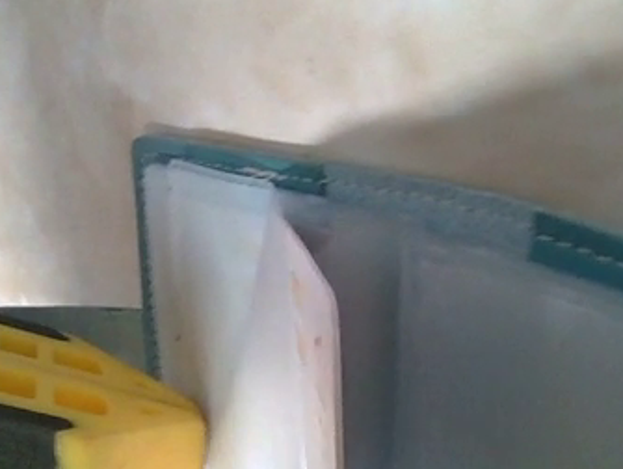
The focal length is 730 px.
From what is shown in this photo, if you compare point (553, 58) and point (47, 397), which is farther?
point (47, 397)

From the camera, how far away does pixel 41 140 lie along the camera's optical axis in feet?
0.66

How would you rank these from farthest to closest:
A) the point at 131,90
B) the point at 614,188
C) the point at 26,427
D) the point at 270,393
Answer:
the point at 131,90
the point at 270,393
the point at 26,427
the point at 614,188

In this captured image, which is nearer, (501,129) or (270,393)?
(501,129)

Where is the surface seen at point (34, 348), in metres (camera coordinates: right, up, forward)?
(-0.057, -0.024, 0.150)

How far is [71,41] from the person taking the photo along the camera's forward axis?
0.18 meters

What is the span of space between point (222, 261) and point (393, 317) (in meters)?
0.04

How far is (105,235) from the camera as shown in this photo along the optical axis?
0.612 ft

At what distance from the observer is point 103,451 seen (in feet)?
0.41

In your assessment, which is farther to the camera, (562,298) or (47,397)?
(47,397)

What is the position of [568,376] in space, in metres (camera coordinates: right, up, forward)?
(0.034, -0.019, 0.093)

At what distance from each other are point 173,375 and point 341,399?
0.06m

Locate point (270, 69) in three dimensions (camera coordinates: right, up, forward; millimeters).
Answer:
(-7, 28, 128)

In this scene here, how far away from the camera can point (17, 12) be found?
196 mm

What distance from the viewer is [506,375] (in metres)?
0.10

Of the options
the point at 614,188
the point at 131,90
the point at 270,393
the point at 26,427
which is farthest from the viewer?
the point at 131,90

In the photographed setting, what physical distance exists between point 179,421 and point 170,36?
7.6 cm

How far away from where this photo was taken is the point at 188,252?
15.5cm

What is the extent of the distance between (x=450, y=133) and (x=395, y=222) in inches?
0.65

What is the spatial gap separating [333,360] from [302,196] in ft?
0.10

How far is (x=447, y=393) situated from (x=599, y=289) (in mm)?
31

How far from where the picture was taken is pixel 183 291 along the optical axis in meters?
0.16

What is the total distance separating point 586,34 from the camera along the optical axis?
0.09m
